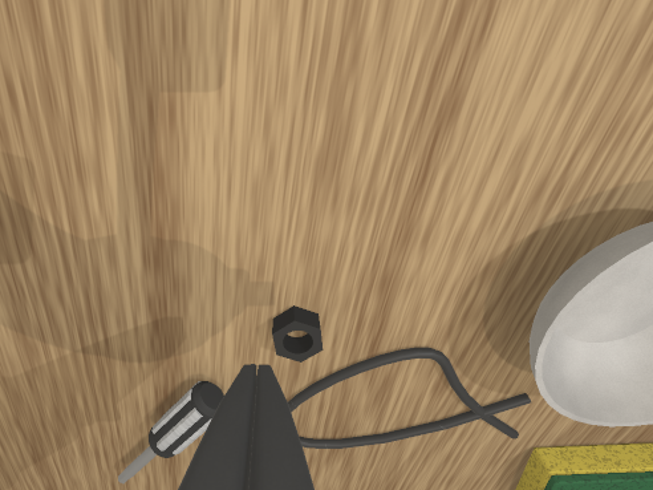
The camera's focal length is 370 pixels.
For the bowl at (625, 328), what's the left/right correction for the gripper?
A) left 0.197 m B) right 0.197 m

B

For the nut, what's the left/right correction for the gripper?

right 0.020 m

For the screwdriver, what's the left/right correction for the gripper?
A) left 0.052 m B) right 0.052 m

A

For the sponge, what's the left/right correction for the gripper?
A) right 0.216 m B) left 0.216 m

A

